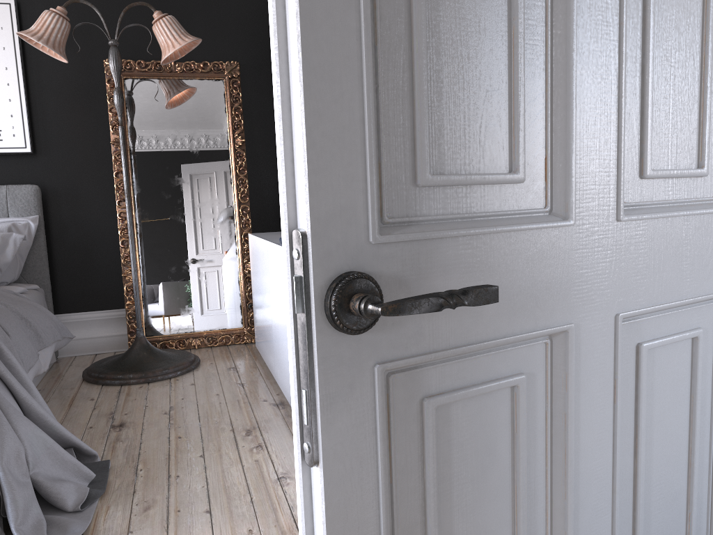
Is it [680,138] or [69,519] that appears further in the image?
[69,519]

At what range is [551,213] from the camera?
3.18ft

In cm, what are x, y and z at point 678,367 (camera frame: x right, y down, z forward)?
(63, 17, 120)

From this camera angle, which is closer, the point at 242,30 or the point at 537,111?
the point at 537,111

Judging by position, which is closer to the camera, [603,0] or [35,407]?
[603,0]

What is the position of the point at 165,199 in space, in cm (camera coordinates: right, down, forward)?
(-145, -61, 469)

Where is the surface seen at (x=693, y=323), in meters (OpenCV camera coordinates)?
(0.66, 0.09, 1.21)

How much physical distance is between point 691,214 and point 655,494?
21.3 inches

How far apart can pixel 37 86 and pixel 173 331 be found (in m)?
2.02

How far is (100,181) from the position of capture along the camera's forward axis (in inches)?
183

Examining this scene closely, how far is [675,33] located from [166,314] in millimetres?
4202

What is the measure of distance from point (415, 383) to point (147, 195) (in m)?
4.21

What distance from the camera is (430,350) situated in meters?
0.84

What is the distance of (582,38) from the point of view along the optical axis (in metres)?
0.94

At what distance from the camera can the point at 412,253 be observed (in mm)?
813

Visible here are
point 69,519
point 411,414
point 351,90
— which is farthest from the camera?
point 69,519

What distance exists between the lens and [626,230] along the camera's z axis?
1043mm

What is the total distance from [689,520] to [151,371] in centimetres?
336

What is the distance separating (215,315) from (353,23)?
4.27m

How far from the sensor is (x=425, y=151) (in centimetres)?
82

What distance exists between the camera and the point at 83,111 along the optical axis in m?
4.56

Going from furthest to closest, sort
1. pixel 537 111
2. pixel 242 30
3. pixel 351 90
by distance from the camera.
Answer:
pixel 242 30 → pixel 537 111 → pixel 351 90

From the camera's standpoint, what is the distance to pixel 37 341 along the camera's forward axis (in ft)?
11.5
